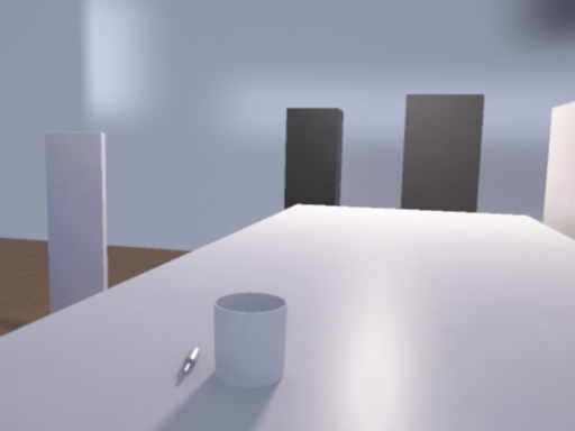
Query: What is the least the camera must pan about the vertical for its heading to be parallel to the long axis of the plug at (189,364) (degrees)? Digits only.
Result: 1
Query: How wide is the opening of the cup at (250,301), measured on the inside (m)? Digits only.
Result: 0.053
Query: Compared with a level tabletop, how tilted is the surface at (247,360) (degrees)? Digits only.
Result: 88
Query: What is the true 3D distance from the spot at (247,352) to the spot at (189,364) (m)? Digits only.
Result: 0.057
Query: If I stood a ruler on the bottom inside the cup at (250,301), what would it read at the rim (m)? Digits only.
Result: 0.049
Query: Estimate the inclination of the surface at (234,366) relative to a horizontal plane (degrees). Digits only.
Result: 88
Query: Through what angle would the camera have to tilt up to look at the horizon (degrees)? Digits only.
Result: 7
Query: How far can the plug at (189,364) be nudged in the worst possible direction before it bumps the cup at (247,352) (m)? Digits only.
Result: 0.016
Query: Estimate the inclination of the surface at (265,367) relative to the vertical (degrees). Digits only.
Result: 2
